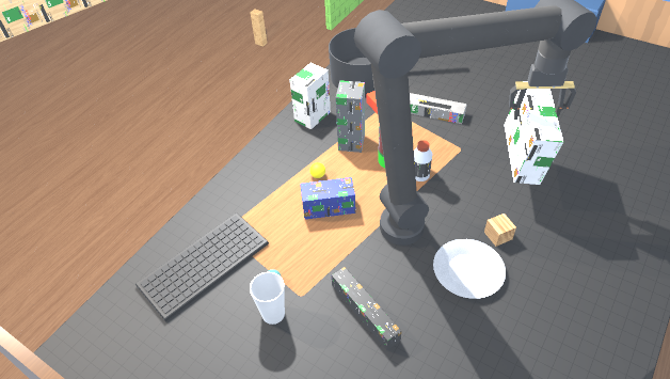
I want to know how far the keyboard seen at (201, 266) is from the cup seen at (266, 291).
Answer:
0.20 meters
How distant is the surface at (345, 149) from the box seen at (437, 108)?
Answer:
0.30 meters
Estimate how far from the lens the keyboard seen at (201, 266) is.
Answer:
1.33 meters
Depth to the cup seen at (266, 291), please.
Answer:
1.24 meters
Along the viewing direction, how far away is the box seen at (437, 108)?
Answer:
1.63 meters
